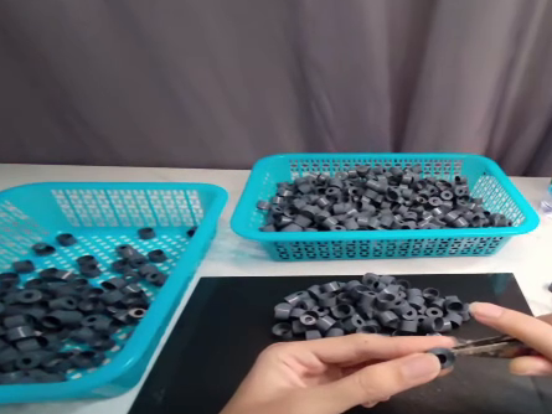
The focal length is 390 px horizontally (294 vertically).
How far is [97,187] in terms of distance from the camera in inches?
18.37

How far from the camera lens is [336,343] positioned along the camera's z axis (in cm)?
19.0

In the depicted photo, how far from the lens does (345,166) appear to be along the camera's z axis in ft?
1.622

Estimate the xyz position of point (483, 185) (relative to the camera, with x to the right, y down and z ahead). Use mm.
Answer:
(237, -37, 427)

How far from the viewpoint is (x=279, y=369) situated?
190 mm

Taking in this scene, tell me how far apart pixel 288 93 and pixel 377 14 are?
146mm

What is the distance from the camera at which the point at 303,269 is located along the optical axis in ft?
1.206

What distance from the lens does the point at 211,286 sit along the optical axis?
369 millimetres

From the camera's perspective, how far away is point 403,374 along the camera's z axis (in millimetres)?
159

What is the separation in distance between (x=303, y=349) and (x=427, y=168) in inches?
14.32

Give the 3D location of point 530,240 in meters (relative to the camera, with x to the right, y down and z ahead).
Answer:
(0.271, 0.044, 0.372)

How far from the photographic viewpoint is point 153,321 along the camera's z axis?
270 millimetres

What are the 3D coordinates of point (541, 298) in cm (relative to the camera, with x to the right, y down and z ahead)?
(23.1, 10.4, 29.2)

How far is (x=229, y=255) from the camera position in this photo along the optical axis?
41.8cm
